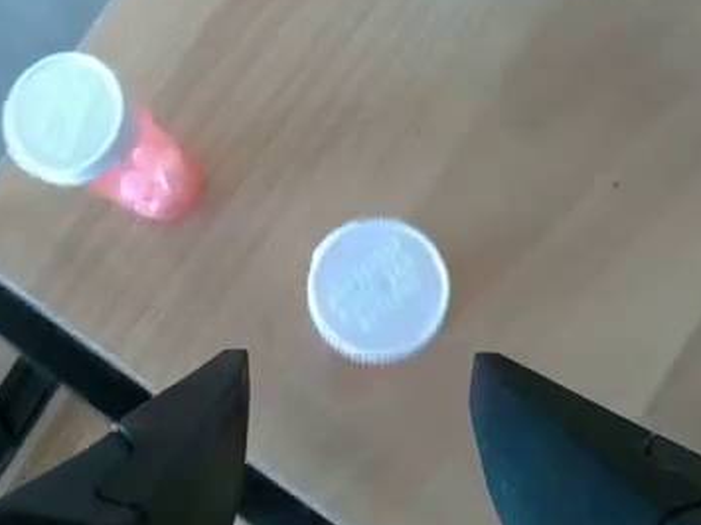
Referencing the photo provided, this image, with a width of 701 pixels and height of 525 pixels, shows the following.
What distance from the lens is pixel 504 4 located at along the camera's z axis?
186 mm

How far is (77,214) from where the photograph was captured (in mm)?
187

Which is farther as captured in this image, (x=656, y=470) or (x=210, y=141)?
(x=210, y=141)

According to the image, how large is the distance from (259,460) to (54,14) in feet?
4.47

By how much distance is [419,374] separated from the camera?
17.3 centimetres

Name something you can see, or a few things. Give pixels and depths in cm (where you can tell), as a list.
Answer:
- bottle seen cap-on [376,287]
- pink bottle [103,137]: 12.6 cm

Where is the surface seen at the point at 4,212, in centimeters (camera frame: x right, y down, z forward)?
(-10.5, -1.5, 18.9)

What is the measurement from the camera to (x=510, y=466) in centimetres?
9.1

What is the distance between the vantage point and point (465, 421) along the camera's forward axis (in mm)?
171

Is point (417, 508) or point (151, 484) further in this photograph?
point (417, 508)

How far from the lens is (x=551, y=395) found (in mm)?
88

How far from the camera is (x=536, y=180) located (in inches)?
7.02

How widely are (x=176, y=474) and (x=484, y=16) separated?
16.2 cm

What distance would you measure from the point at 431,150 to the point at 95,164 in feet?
0.30

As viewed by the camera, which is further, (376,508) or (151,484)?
(376,508)

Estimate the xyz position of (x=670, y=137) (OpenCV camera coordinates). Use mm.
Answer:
(86, -34, 177)

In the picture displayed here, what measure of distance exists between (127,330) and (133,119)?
0.07 m

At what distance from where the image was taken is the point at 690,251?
17.3 cm
